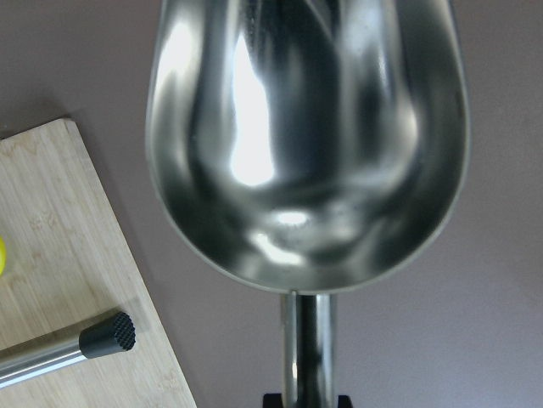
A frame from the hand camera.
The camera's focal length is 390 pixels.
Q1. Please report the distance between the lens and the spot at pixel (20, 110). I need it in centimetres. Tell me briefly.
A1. Estimated at 32.5 centimetres.

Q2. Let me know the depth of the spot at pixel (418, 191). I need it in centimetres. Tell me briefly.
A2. The depth is 12.7 centimetres.

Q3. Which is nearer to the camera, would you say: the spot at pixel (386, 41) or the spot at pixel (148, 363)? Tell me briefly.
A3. That's the spot at pixel (386, 41).

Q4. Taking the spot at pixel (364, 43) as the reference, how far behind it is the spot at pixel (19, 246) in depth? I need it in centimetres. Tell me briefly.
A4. About 18.3 centimetres.

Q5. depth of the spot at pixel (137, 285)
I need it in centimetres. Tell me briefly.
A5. Maybe 33.6 centimetres.

